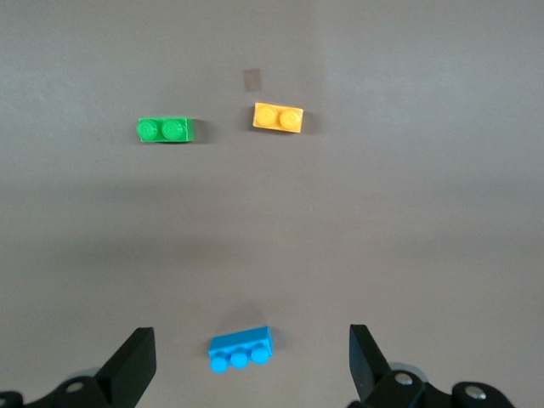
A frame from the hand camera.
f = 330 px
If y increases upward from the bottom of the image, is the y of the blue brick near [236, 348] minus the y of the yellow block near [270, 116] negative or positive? negative
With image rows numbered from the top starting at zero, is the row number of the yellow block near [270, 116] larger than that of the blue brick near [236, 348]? no
